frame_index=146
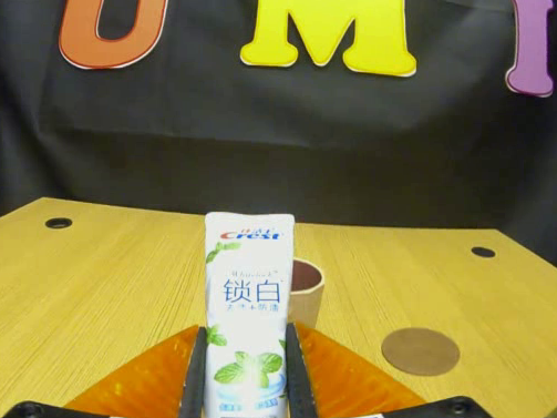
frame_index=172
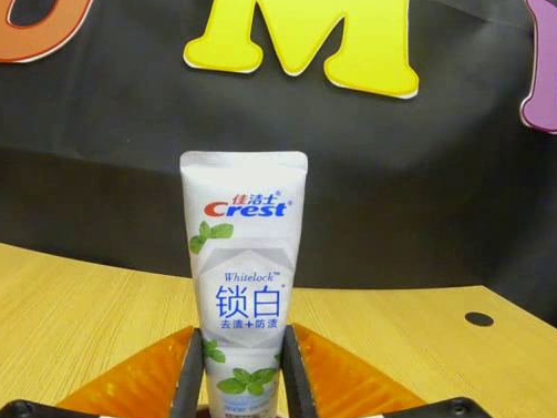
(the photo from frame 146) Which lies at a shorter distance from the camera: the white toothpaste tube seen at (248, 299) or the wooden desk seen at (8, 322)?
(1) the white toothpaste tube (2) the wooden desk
1

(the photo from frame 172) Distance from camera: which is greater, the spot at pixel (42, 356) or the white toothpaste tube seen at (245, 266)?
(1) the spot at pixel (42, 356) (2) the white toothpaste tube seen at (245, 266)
1

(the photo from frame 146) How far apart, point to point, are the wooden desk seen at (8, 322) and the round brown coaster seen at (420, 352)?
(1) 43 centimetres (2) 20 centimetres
1

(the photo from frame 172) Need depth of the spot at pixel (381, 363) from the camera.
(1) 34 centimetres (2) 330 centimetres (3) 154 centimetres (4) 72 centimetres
1

